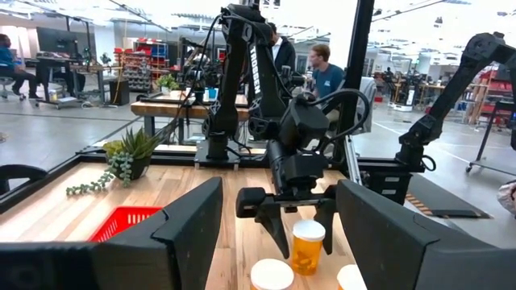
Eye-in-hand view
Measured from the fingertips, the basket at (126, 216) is 37 centimetres away.
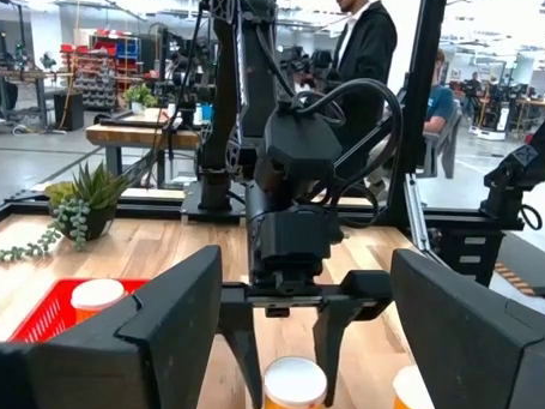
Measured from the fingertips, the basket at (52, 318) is 35 centimetres away.
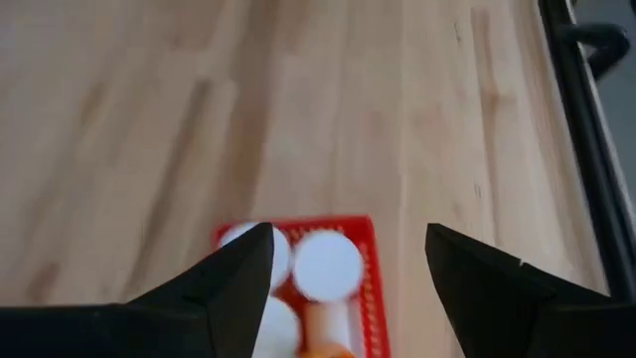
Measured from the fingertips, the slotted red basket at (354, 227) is 12 centimetres away.
